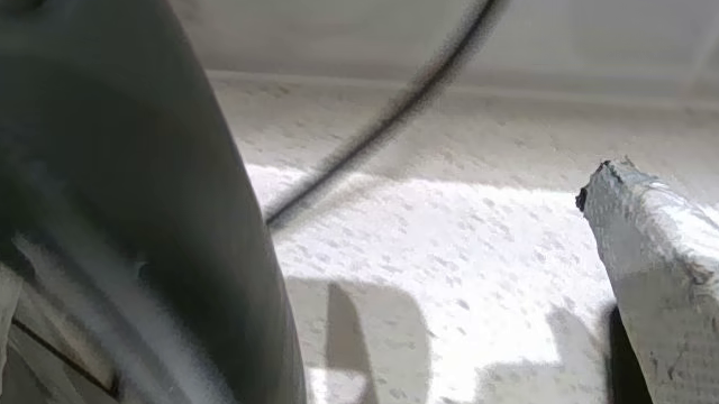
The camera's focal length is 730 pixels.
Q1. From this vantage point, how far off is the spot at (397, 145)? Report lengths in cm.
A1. Approximately 32.9 cm.

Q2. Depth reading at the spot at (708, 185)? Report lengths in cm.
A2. Approximately 33.3 cm.

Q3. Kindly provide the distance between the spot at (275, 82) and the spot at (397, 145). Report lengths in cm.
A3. Approximately 6.0 cm.

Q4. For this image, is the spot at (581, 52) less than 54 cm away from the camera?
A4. Yes.

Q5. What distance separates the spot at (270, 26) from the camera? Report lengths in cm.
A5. Approximately 29.3 cm.

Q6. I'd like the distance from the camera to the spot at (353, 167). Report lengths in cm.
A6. Approximately 33.4 cm.

